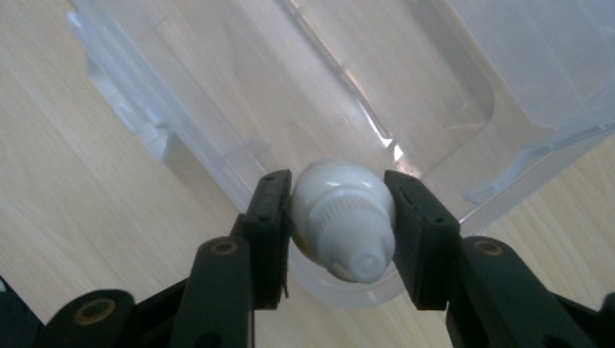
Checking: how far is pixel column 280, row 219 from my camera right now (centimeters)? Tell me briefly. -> Close to 8 cm.
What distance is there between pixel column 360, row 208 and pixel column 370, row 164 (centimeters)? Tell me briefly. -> Around 18 cm.
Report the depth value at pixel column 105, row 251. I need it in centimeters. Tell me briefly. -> 25 cm from the camera.
